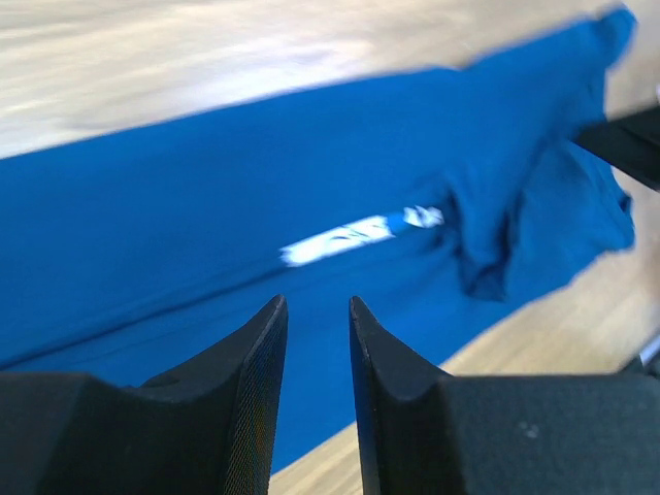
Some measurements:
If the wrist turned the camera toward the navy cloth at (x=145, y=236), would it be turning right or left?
left
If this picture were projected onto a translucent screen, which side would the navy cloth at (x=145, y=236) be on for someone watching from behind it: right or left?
right
